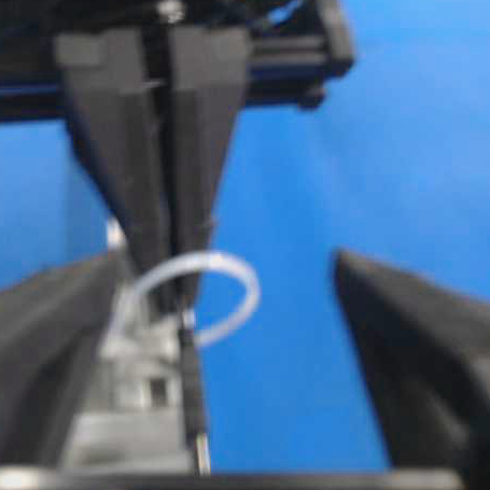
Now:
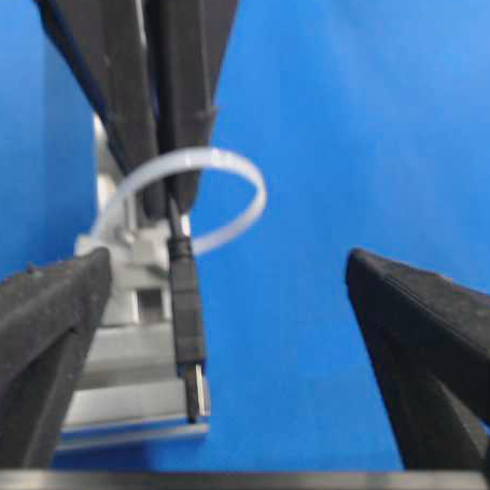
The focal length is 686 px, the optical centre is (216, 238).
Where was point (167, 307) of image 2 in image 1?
[174, 393]
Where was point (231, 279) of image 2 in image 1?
[229, 372]
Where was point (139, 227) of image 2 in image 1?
[150, 324]
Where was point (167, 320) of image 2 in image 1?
[174, 405]
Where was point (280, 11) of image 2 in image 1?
[271, 140]
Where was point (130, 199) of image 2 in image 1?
[143, 299]
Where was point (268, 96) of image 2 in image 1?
[261, 213]
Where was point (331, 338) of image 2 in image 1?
[319, 425]
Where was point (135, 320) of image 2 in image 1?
[144, 405]
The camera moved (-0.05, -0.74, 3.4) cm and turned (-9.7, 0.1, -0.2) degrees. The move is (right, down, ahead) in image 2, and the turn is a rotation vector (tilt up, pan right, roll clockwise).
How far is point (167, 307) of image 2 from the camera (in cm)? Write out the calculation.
Match in image 1: (174, 393)
Lens distortion: small
Corrected for the turn = (174, 393) rotated by (9.7, -0.1, 0.2) degrees = (173, 274)
Shift in y = 274 − 307 = -33 px
Pixels from centre = 274 − 238 = 36 px
Depth = (focal length × move down − pixels from centre × move ahead) ÷ shift = (686 × (-0.74) − 36 × 3.4) ÷ (-33) = (-507.64 − 122.4) ÷ (-33) = -630.04 ÷ (-33) = 19.1 cm
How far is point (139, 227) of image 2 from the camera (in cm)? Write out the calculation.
Match in image 1: (150, 324)
Lens distortion: small
Corrected for the turn = (150, 324) rotated by (9.7, -0.1, 0.2) degrees = (149, 207)
Shift in y = 207 − 227 = -20 px
Pixels from centre = 207 − 238 = -31 px
Depth = (focal length × move down − pixels from centre × move ahead) ÷ shift = (686 × (-0.74) − (-31) × 3.4) ÷ (-20) = (-507.64 − (-105.4)) ÷ (-20) = -402.24 ÷ (-20) = 20.1 cm
